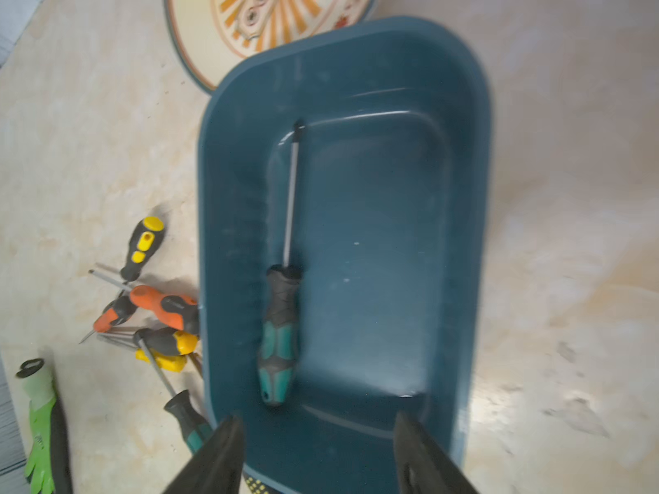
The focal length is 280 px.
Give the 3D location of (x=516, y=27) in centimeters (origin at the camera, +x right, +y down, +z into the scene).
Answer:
(10.4, -11.4, 16.5)

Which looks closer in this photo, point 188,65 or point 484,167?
point 484,167

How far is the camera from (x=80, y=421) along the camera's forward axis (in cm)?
38.7

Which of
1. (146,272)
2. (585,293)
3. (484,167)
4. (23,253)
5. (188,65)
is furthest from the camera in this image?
(23,253)

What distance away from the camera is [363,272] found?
0.203 metres

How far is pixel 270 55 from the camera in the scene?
158mm

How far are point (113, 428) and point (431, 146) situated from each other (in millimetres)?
493

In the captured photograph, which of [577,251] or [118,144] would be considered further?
[118,144]

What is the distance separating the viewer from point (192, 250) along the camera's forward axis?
0.276 meters

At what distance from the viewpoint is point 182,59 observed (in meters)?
0.243

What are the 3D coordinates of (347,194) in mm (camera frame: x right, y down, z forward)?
(13, -35, 204)

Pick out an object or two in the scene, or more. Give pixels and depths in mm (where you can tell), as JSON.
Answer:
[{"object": "storage box", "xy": [480, 171]}, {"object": "screwdriver", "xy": [279, 337], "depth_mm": 204}]

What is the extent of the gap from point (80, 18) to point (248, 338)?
39.4 cm

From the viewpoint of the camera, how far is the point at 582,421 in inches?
6.38

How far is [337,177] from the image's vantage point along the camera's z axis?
0.676 ft

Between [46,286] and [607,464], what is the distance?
63.3 cm

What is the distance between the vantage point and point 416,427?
8.2 cm

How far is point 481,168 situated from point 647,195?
99mm
